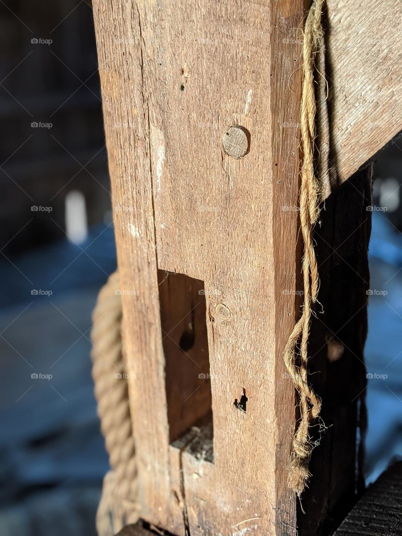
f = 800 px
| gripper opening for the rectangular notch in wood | 3.4 centimeters. |
